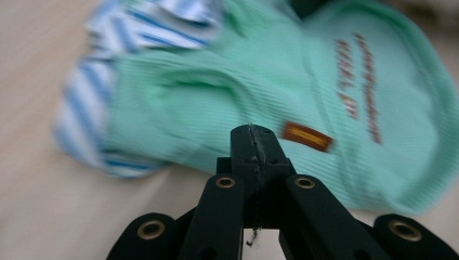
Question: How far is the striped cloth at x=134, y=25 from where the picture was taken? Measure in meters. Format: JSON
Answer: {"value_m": 0.15}

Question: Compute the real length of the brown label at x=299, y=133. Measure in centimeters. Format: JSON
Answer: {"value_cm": 3}

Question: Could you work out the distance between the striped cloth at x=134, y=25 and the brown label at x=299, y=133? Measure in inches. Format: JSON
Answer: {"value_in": 5}

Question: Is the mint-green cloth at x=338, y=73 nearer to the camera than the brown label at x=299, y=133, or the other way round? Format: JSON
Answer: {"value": "brown label"}

